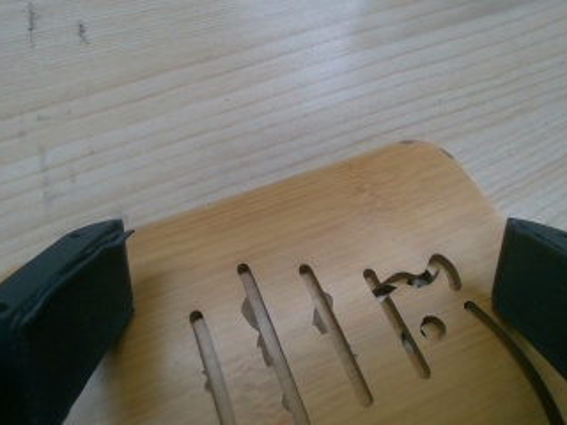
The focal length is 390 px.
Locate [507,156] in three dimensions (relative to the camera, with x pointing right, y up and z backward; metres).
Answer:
(0.078, 0.019, -0.135)

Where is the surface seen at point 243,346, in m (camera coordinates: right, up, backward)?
(-0.010, -0.032, -0.091)

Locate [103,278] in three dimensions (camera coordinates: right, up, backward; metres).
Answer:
(-0.035, -0.013, -0.073)

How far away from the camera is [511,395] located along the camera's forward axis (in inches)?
3.42

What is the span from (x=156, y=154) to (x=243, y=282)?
0.060 meters

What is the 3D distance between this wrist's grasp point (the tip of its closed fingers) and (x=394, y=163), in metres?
0.036

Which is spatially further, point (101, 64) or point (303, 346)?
point (101, 64)

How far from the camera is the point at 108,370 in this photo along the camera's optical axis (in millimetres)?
87

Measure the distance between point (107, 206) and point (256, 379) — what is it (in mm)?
72

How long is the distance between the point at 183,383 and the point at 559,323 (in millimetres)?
76

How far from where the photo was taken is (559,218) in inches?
4.80

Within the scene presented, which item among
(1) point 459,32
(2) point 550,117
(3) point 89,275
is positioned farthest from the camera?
(1) point 459,32

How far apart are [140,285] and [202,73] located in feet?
0.314

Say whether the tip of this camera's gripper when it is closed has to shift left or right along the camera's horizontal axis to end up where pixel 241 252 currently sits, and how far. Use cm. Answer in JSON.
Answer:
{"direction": "left", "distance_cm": 1.7}

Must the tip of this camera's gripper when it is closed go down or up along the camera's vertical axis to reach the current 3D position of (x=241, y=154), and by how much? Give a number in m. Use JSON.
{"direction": "up", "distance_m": 0.027}

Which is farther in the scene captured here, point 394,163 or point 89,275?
point 394,163

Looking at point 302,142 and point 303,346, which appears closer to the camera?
point 303,346

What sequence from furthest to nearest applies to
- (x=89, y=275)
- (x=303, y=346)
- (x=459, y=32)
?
(x=459, y=32), (x=303, y=346), (x=89, y=275)

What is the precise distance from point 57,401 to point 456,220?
0.103m

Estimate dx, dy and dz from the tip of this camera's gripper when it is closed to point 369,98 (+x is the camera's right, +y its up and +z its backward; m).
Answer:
(0.027, 0.052, -0.036)

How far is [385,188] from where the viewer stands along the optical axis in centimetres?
11.4

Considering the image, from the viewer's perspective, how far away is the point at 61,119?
139 mm

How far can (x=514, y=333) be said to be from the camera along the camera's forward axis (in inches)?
3.70

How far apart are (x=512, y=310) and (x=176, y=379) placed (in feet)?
0.253

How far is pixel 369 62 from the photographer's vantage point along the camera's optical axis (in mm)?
161

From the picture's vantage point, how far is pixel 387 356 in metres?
0.090

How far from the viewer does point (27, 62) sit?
0.520 feet
